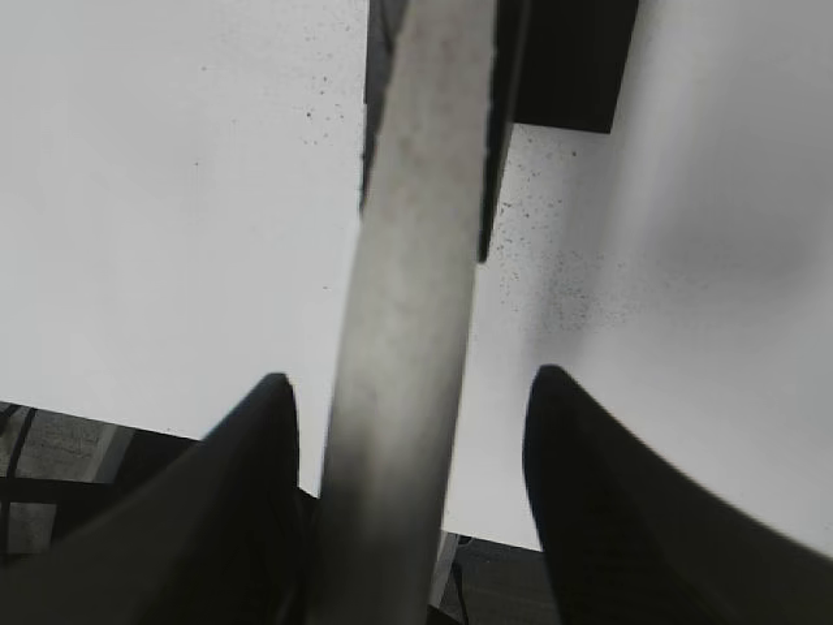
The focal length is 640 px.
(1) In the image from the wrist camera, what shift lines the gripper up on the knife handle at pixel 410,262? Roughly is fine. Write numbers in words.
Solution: zero centimetres to the left / four centimetres up
